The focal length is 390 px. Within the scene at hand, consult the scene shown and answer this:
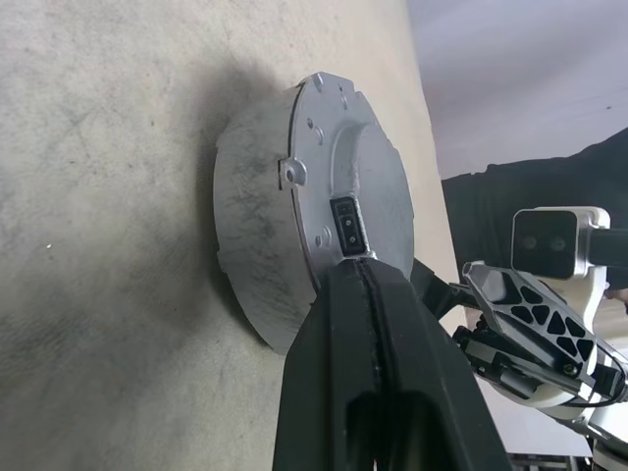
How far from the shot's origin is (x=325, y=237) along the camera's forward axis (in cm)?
10.4

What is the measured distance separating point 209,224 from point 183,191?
12mm

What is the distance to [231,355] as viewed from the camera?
0.112m

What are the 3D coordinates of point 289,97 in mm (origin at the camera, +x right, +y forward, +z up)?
(-8, 111, 40)

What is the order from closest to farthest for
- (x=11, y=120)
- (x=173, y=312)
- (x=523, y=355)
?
1. (x=11, y=120)
2. (x=173, y=312)
3. (x=523, y=355)

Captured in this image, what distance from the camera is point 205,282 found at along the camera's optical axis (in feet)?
0.347

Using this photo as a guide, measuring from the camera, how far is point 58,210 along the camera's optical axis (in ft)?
0.241

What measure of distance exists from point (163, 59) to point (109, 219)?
0.163 feet

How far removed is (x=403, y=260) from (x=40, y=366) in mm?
113

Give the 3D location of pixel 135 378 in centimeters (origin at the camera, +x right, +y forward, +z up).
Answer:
(-3.9, 8.3, -3.1)

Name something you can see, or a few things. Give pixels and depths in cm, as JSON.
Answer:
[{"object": "small dark socket", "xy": [345, 222], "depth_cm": 10.9}, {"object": "grey lid", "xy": [365, 186], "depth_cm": 12.0}]

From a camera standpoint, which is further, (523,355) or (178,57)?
(523,355)

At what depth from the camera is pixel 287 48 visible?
0.593ft

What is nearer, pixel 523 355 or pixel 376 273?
pixel 376 273

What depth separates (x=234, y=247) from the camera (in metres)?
0.106

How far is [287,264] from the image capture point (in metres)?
0.099

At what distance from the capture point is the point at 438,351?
0.205 ft

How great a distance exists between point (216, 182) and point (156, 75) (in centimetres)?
3.2
